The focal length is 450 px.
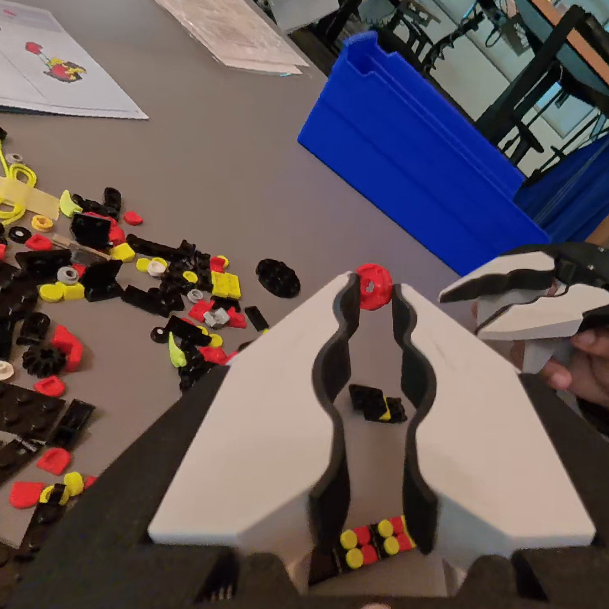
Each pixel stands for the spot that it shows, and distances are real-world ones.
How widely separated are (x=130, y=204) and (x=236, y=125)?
7.02 inches

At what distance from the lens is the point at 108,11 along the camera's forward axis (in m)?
0.42

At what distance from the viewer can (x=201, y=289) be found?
0.867 feet

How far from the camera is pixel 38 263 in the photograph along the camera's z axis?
8.36 inches

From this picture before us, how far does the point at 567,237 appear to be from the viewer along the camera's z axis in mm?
1898

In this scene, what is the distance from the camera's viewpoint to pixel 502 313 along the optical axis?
24.0 centimetres

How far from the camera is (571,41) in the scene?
1.33 metres

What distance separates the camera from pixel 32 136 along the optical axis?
0.27 m

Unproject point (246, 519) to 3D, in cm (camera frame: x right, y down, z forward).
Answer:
(-0.8, 3.2, 6.6)

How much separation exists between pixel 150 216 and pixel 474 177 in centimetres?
30.8

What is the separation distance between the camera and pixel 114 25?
41.0 centimetres

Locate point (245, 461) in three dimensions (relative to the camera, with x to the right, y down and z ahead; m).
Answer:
(-0.009, 0.027, 0.077)

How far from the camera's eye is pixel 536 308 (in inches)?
9.48

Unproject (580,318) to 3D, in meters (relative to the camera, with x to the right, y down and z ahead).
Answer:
(0.162, 0.008, 0.235)
